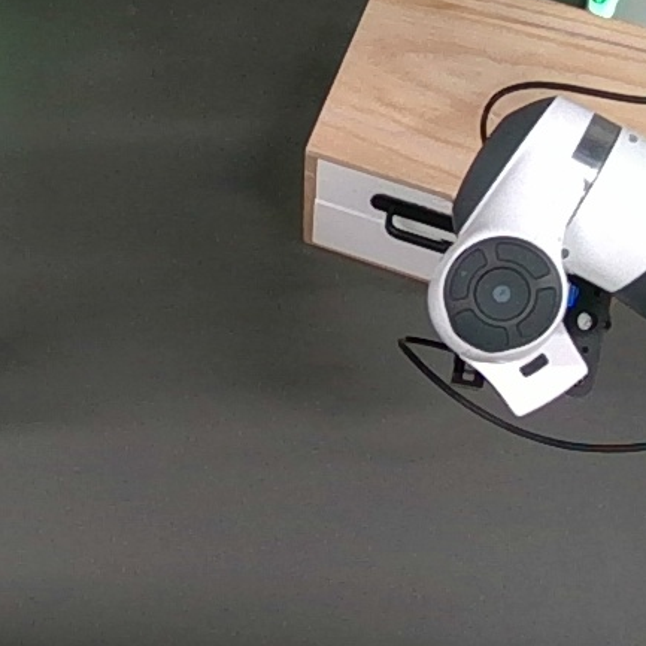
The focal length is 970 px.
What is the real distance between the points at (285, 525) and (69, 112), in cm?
59.1
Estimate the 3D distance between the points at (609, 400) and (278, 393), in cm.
36.5
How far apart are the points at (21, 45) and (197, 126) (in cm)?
26.9
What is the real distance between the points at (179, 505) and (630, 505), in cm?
47.9
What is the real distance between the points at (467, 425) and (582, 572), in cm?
19.1
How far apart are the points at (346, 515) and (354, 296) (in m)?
0.256
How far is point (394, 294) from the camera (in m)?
1.129
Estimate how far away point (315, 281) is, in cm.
114.0
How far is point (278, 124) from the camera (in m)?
1.207
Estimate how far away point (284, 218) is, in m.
1.169
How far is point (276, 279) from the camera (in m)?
1.145
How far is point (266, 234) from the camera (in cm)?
116.6
